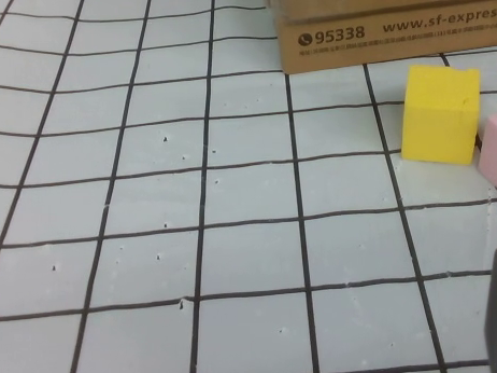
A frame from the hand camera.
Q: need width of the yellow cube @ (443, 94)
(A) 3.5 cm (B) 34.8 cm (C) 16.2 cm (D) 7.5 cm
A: (A)
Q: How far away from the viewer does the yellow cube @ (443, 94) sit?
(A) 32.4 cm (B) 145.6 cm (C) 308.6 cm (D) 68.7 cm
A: (A)
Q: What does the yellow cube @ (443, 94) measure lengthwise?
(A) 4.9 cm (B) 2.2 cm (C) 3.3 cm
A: (A)
